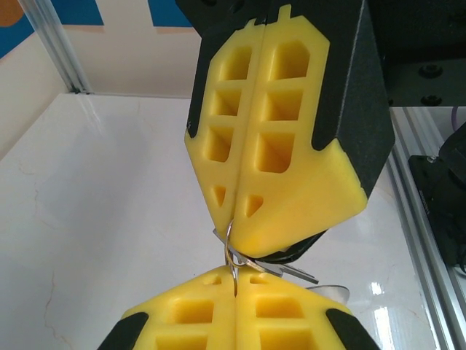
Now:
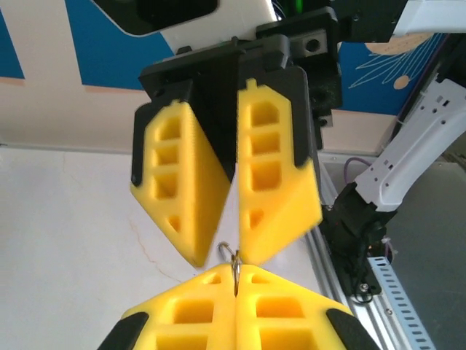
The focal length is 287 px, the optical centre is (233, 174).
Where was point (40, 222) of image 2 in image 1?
[115, 160]
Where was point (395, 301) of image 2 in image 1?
out of view
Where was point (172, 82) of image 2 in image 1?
moved
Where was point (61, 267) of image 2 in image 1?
[130, 201]
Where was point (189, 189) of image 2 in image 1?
moved
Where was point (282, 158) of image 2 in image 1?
moved
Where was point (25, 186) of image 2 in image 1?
[105, 128]
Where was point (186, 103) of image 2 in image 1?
moved
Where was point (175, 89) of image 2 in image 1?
moved
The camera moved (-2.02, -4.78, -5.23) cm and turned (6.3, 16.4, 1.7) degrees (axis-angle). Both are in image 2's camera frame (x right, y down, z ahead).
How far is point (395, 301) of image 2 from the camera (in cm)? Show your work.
Match in image 1: out of view, so can't triangulate
Estimated depth ≈ 49.3 cm
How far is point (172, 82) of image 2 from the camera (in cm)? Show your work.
Match in image 1: it moved, so can't triangulate
Estimated depth ≈ 13.1 cm
